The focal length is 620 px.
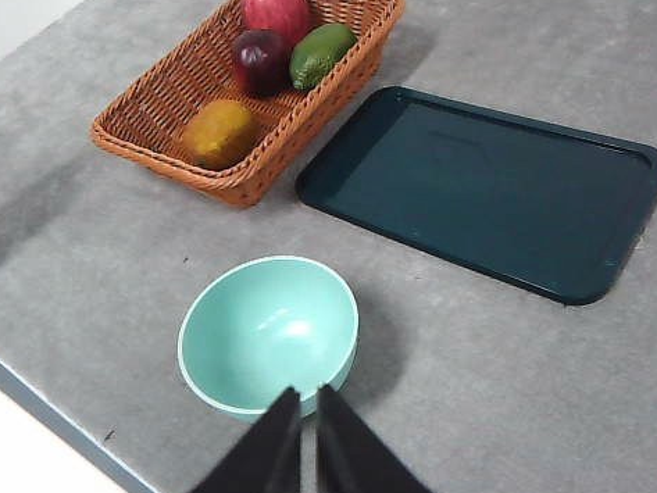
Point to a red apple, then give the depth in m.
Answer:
(278, 7), 0.627 m

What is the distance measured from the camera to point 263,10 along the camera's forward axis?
2.069 feet

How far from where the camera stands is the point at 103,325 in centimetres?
49.8

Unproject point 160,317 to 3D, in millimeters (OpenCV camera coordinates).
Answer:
(-134, 56, 493)

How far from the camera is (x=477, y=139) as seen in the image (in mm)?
550

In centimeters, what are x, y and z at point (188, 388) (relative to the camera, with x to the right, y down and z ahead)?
(-10.1, 10.2, 44.7)

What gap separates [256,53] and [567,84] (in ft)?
0.940

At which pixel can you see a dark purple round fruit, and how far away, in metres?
[260,60], 0.597 metres

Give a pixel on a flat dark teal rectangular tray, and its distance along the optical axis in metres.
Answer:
(489, 190), 0.509 metres

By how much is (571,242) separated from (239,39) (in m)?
0.360

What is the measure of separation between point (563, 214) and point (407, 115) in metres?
0.178

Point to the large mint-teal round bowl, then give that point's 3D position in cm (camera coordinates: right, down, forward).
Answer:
[268, 331], at (-4.3, 6.1, 45.0)

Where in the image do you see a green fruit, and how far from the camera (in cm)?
[322, 53], 58.7 cm

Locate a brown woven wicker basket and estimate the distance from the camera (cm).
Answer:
[199, 92], 64.7 cm

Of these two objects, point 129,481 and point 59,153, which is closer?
point 129,481

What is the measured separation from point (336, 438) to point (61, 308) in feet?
1.562

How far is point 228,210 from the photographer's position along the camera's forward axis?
55.6cm

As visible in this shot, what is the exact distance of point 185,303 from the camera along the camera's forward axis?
1.634ft

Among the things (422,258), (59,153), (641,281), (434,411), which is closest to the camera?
(434,411)

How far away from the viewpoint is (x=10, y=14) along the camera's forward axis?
4.591 feet

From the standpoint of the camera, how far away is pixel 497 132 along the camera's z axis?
0.550 meters

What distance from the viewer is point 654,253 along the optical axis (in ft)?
1.468

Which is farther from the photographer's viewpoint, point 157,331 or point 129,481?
point 157,331
